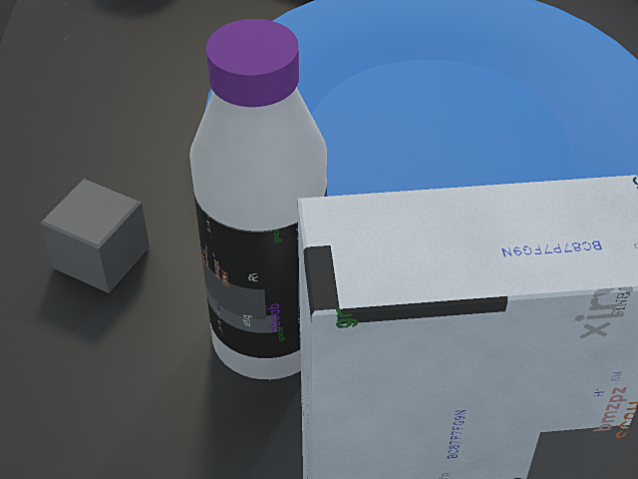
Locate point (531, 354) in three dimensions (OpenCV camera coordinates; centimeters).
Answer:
(5.3, 2.9, 25.8)

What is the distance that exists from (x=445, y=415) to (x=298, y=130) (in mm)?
118

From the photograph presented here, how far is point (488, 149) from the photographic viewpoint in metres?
0.519

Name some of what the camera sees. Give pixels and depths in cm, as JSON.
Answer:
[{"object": "bottle", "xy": [254, 195], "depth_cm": 35.0}]

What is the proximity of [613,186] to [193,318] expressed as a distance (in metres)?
0.232

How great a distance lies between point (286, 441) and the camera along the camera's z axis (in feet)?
1.342

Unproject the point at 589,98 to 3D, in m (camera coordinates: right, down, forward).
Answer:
(0.141, -0.074, 0.536)

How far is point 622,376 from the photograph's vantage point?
0.885 feet

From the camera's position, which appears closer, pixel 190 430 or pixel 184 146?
pixel 190 430

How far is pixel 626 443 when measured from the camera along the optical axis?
1.340 feet

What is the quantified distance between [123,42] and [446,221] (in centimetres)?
37.4

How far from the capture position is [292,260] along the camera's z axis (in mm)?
378

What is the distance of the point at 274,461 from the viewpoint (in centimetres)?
40.3

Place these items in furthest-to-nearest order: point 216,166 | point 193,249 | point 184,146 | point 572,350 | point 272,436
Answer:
point 184,146, point 193,249, point 272,436, point 216,166, point 572,350

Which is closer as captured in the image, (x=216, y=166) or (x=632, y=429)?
(x=216, y=166)

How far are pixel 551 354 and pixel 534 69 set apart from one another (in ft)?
1.071

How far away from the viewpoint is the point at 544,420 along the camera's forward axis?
282 millimetres

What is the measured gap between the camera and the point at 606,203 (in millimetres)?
262
